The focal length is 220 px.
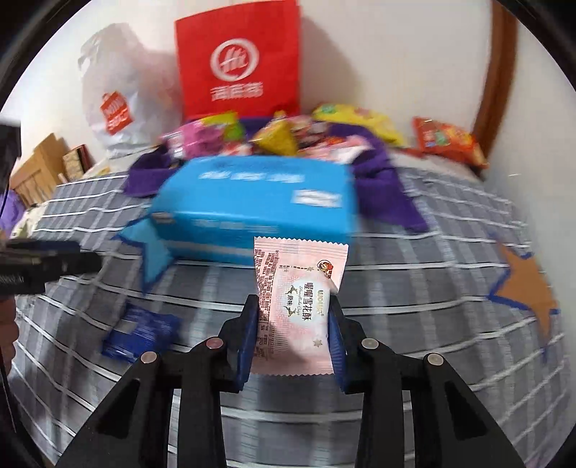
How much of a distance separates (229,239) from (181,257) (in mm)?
64

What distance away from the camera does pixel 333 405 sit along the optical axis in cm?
10.3

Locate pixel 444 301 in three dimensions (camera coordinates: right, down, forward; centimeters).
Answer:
(12.8, 4.8, 15.2)

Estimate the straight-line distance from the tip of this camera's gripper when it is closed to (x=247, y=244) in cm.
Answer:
5.6

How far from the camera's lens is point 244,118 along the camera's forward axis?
1.168ft

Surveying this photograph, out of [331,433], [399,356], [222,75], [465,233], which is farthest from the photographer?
[222,75]

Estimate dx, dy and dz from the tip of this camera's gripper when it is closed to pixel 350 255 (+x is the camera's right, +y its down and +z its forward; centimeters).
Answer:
(4.9, -2.8, 5.9)

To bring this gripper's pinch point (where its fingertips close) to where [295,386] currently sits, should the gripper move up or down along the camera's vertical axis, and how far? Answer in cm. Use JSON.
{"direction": "down", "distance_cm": 4.8}

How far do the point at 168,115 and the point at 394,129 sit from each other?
0.461 meters

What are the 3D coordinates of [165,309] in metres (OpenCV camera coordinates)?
(-0.101, 0.050, 0.149)

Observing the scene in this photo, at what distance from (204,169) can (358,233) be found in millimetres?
151

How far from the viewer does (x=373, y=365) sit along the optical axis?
6.5 cm

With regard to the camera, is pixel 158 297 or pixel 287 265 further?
pixel 158 297

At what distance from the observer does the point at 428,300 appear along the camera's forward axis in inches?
6.10

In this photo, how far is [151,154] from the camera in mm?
267

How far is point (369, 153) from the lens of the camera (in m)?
0.260

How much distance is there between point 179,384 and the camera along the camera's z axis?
6.2 centimetres

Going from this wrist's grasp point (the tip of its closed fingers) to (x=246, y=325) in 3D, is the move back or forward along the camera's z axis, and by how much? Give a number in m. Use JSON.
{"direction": "back", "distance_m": 0.038}

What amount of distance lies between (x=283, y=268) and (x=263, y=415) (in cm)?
8.7

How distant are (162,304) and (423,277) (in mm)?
219

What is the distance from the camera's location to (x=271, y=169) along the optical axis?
0.168 metres

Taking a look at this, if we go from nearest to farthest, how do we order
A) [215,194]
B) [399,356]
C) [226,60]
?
[399,356] < [215,194] < [226,60]

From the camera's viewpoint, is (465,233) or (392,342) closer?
(392,342)

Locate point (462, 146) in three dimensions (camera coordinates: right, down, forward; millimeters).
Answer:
(379, -221, 350)

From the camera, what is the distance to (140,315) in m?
0.130

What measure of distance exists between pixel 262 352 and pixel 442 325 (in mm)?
139

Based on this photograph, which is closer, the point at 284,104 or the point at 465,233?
the point at 465,233
